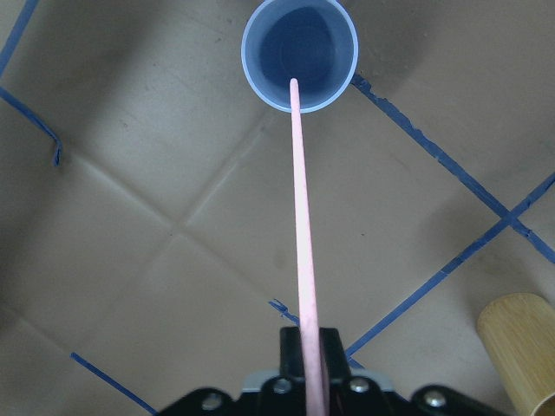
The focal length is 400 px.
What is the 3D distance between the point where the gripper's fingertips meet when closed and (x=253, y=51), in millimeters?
222

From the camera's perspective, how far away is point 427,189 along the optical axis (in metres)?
0.396

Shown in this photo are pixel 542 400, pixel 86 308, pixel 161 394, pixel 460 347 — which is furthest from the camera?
pixel 161 394

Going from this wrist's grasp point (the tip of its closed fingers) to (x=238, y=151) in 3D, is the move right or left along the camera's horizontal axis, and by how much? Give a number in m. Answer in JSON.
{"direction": "left", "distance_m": 0.055}

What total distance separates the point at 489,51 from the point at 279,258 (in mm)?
282

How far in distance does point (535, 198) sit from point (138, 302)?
44.5cm

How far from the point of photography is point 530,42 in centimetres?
34.3

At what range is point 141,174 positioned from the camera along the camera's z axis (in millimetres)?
425

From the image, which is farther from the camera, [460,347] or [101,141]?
[460,347]

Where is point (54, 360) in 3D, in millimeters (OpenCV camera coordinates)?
(-301, 204, 525)

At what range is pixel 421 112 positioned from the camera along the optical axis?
0.372 metres

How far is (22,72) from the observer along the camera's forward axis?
1.319 ft

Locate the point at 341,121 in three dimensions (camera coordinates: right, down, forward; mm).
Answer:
(56, -80, 384)

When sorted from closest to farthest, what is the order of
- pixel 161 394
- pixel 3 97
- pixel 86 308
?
pixel 3 97, pixel 86 308, pixel 161 394

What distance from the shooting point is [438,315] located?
1.452 feet

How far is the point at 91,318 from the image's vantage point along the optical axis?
495 mm

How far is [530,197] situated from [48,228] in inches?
20.27

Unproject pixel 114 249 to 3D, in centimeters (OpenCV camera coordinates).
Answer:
(-19.3, 5.0, 45.9)

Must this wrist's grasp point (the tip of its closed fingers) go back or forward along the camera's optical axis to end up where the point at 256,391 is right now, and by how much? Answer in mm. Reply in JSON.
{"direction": "back", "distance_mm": 42}

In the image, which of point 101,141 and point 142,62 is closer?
point 142,62

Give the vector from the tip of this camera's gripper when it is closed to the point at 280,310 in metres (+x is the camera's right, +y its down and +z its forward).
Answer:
(-0.013, 0.062, 0.303)

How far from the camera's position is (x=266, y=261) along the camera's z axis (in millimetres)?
443

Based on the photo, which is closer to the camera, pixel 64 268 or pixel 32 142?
pixel 32 142

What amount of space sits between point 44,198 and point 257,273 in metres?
0.253

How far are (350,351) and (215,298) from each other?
0.559 feet

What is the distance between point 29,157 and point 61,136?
4.8 centimetres

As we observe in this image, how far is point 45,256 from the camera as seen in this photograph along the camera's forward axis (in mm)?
473
